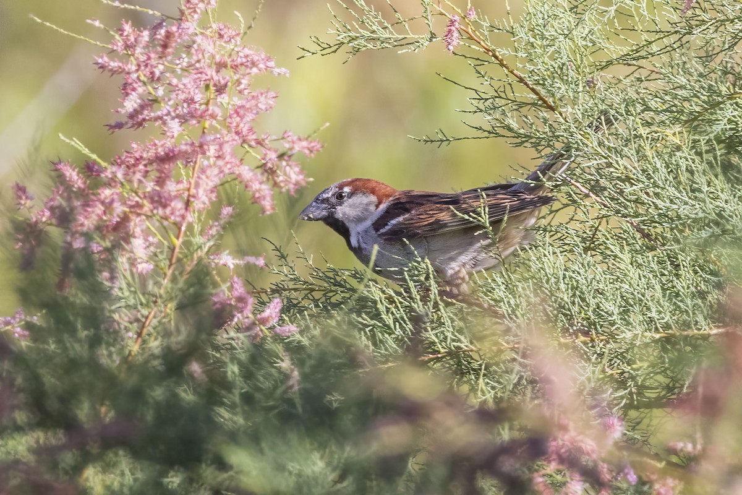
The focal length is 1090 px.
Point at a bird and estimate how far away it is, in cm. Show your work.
Position in the image: (439, 223)
Opposite edges: (301, 218), (555, 200)
Size in pixels = sqrt((555 - 301)^2 + (218 - 200)^2) = 255 px
Real size ≈ 12.2 cm
Distance = focal length * real size / size in pixels = 1090 * 12.2 / 255 = 52.1 cm
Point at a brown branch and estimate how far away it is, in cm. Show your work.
Position in the image: (503, 64)
Opposite edges: (433, 4), (562, 116)
Size in pixels = sqrt((562 - 433)^2 + (116 - 4)^2) = 171 px
Real size ≈ 6.6 cm
Distance = focal length * real size / size in pixels = 1090 * 6.6 / 171 = 42.1 cm
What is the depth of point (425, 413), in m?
0.290
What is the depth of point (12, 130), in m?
0.776
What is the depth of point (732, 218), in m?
0.359
